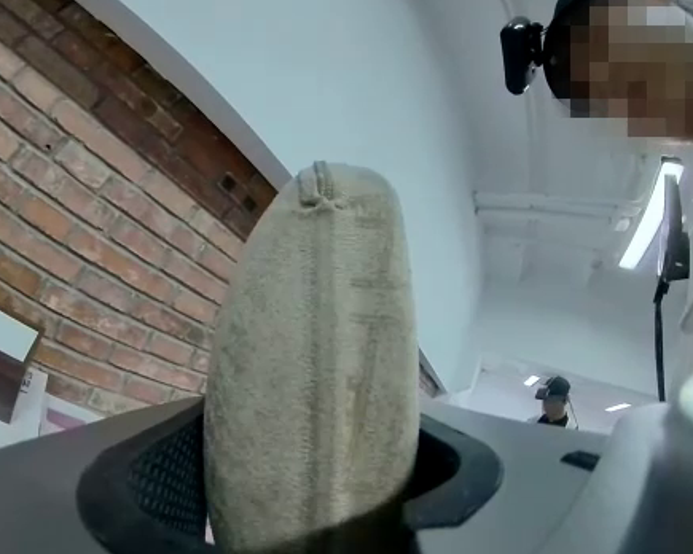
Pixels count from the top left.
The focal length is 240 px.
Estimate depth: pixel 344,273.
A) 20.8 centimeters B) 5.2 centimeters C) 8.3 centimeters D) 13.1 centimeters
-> C
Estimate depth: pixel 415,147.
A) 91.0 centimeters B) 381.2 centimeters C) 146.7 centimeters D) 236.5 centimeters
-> A
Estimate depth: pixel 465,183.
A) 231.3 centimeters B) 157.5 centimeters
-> B
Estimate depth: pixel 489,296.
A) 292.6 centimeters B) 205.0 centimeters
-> A
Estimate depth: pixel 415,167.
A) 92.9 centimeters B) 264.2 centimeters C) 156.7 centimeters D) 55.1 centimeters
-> A
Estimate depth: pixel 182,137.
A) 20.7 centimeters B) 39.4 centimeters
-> B
